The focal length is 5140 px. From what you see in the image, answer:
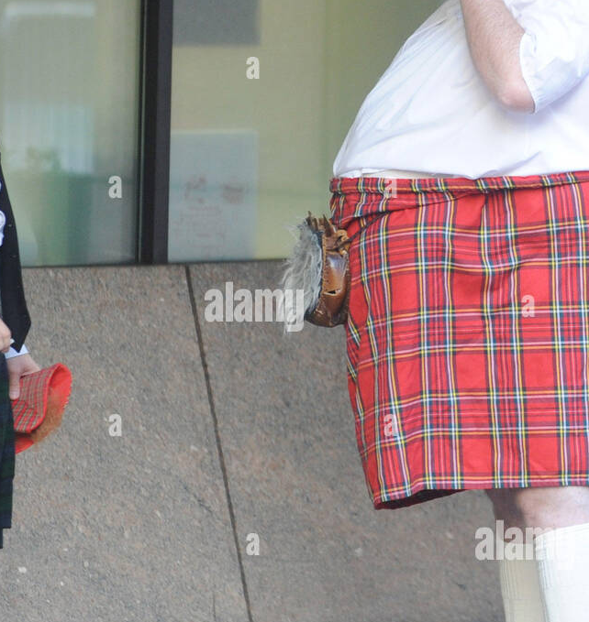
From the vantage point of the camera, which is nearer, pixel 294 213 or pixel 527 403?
pixel 527 403

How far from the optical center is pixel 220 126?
58.1 feet

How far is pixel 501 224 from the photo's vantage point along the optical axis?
11.4 m

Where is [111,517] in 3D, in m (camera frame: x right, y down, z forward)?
(-0.57, 0.64, 16.01)

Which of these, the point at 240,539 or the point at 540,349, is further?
the point at 240,539

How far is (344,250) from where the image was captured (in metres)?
11.9

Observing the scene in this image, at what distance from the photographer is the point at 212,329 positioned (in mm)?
16842

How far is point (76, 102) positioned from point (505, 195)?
574cm

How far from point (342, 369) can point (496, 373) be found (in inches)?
242

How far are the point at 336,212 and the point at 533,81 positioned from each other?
39.9 inches

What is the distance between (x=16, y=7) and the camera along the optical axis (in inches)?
653

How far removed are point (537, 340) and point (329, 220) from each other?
3.08 feet

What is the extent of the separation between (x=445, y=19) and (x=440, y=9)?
0.13 m

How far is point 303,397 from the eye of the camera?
678 inches

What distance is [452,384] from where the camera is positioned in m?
11.4

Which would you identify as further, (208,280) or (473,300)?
(208,280)

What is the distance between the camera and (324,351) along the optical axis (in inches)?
685

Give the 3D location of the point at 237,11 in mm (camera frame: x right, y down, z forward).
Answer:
(-198, -1035, 17742)

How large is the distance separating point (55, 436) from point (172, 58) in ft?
6.38

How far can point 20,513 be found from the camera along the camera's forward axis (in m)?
15.5

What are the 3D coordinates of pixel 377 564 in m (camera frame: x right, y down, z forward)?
(0.28, 0.85, 17.23)
